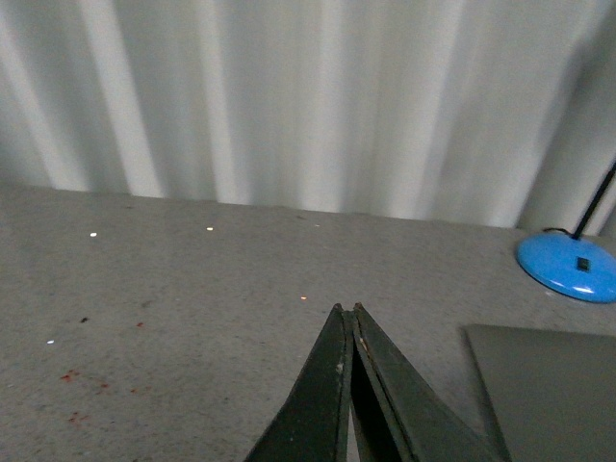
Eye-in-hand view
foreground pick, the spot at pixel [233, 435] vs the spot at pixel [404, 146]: the spot at pixel [233, 435]
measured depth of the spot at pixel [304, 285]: 486 mm
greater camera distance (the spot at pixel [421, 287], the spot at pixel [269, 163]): the spot at pixel [269, 163]
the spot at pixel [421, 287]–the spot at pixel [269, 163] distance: 310 mm
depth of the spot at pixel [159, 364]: 378 mm
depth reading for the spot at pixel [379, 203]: 643 mm
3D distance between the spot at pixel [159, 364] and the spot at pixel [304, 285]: 190 mm
